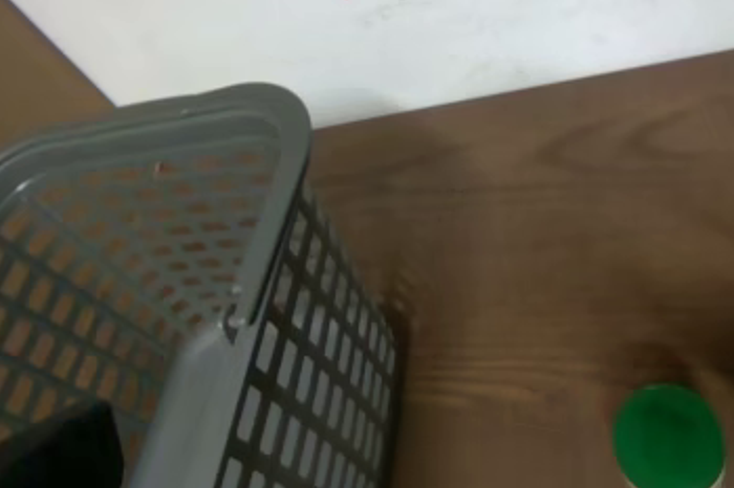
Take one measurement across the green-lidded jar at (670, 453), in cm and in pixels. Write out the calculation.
Real span ≈ 6.4 cm
Edge pixels: (615, 453), (724, 453)
Span in pixels = 724 − 615 = 109 px
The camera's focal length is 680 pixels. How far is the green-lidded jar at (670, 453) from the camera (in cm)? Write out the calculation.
Depth = focal length × real span ÷ span in pixels = 680 × 6.4 ÷ 109 = 39.9 cm
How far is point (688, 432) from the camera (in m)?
0.41
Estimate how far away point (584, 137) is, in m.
0.68
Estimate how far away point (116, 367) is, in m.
0.58
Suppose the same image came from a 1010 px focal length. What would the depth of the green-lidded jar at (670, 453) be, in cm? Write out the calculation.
Depth = focal length × real span ÷ span in pixels = 1010 × 6.4 ÷ 109 = 59.3 cm
